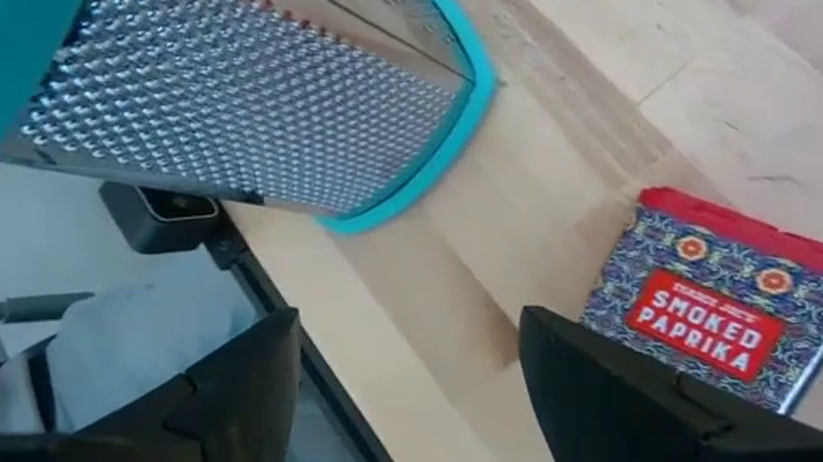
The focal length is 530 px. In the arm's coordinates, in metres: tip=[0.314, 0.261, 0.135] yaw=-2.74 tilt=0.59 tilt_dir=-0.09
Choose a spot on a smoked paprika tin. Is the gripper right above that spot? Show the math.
Smoked paprika tin: at (734, 307)
Going straight down, the gripper lands at: (541, 256)
Gap right in the image ≈ 0.064 m
Gap up in the image ≈ -0.005 m
Image right, in the arm's axes = (cos(yaw), sin(yaw)) = (cos(-2.74), sin(-2.74)) = (-0.920, -0.391)
Image up, in the arm's axes = (-sin(yaw), cos(yaw)) = (0.391, -0.920)
Move = gap right × image right + gap up × image up = 0.064 × (-0.920, -0.391) + (-0.005) × (0.391, -0.920) = (-0.061, -0.020) m
Goal = tip + move = (0.314, 0.261) + (-0.061, -0.020) = (0.253, 0.241) m
Length of the move = √((-0.061)² + (-0.020)²) = 0.064 m
Lined up (within 0.02 m)? 0.064 ≥ 0.02, so no
